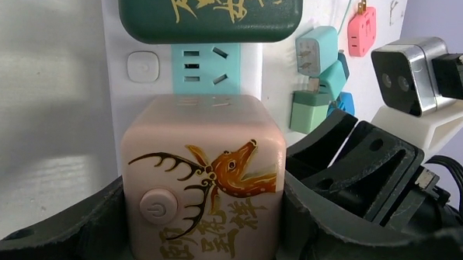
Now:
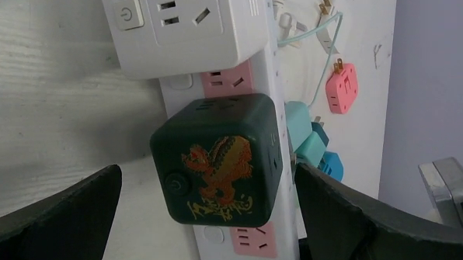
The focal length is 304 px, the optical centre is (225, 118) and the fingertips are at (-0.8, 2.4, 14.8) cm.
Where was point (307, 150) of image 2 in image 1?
[331, 76]
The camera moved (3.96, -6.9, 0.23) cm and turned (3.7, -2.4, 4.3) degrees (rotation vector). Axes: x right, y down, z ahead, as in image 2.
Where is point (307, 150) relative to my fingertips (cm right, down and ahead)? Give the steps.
Match in image 1: (331, 76)
Lens distortion: small
Corrected for the turn = (331, 76) rotated by (-3.7, 2.4, -4.3) degrees = (342, 87)
Disparity in y = 87 - 150 = -63 px
Pixels from centre = 87 - 118 = -31 px
Depth = (focal length · move down - pixels from centre · move ahead) / disparity = (304 · (-6.9) - (-31) · 0.23) / (-63) = (-2097.6 - (-7.13)) / (-63) = -2090.47 / (-63) = 33.2 cm
Right of the camera = (x - centre x) · depth / focal length = (307 - 225) · 33.2 / 304 = 9.0 cm
Down from the camera = (y - centre y) · depth / focal length = (150 - 118) · 33.2 / 304 = 3.5 cm
From the fingertips = (right, down, depth) - fingertips = (9.0, 3.5, 33.2) - (-0.8, 2.4, 14.8) = (9.8, 1.1, 18.4) cm
Between the fingers? no
